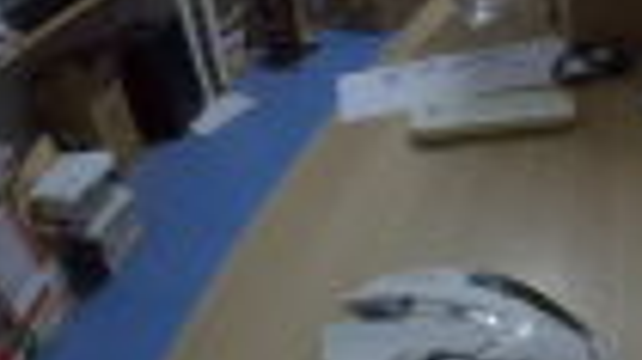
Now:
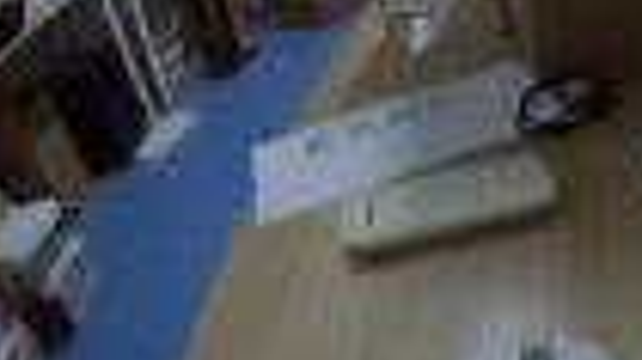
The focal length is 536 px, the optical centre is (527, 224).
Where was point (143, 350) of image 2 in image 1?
[177, 301]
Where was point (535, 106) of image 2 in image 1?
[566, 63]
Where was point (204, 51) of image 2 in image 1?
[265, 41]
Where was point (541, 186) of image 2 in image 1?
[564, 106]
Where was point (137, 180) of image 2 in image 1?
[189, 149]
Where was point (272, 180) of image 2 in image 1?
[354, 95]
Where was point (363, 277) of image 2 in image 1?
[421, 155]
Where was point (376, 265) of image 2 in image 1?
[432, 148]
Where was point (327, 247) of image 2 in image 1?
[393, 137]
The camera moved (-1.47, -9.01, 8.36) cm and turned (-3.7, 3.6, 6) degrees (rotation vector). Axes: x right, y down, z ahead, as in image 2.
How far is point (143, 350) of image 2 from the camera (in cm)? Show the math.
Match in image 1: (177, 301)
Lens distortion: too large to triangulate
Estimated depth ≈ 105.7 cm
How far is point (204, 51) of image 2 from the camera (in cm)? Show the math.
Match in image 1: (265, 41)
Lens distortion: too large to triangulate
Estimated depth ≈ 209.3 cm
